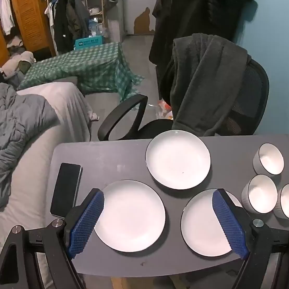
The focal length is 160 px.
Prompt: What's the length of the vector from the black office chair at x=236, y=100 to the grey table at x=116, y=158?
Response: 47.3 cm.

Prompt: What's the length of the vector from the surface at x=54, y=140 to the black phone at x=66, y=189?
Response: 51.7 cm.

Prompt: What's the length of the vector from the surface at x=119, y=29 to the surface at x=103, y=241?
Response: 239.3 cm.

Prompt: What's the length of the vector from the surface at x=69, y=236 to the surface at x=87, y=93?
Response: 159.9 cm.

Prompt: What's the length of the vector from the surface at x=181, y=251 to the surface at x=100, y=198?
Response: 30.4 cm.

